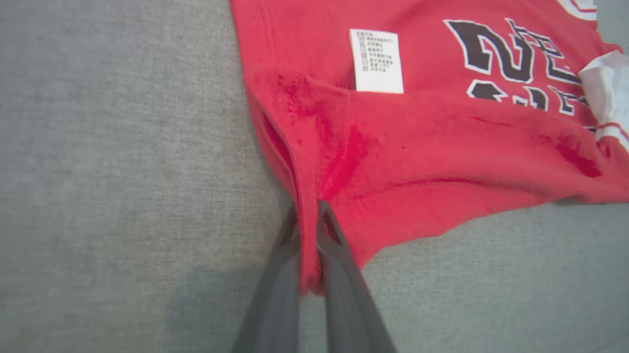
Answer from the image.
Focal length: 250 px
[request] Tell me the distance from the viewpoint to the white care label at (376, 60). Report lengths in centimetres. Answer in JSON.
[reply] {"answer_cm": 13.4}
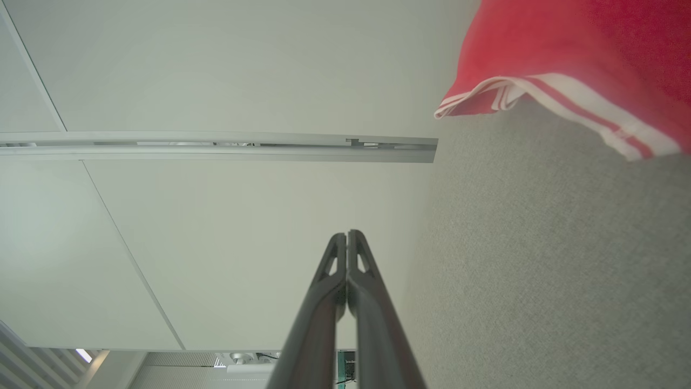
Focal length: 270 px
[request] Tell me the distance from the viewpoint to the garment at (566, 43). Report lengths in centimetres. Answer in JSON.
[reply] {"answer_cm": 12.9}
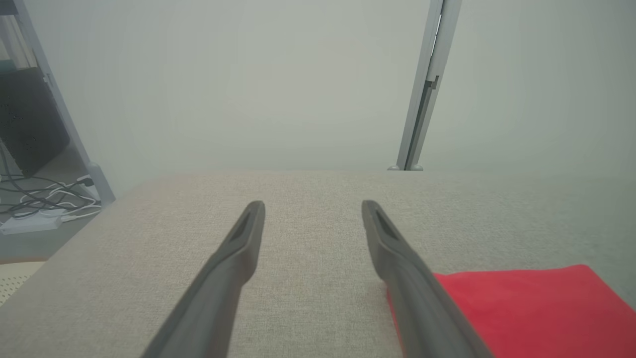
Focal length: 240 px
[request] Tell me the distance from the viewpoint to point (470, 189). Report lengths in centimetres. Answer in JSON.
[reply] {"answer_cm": 39.5}
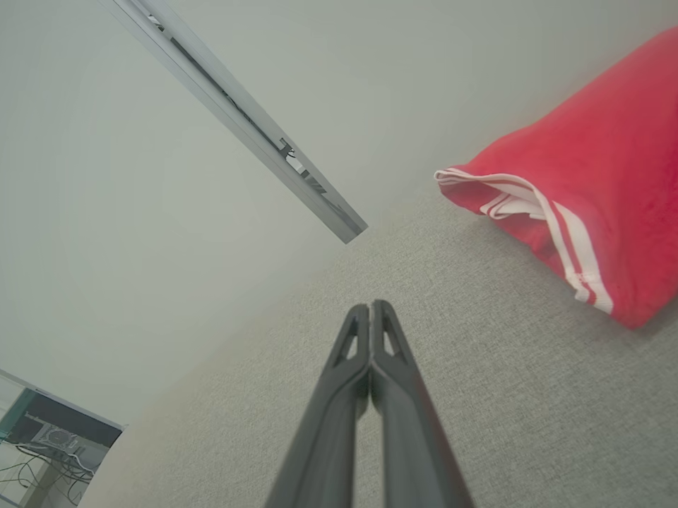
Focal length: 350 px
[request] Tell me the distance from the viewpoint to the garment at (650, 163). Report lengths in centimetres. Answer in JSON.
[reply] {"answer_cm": 16.4}
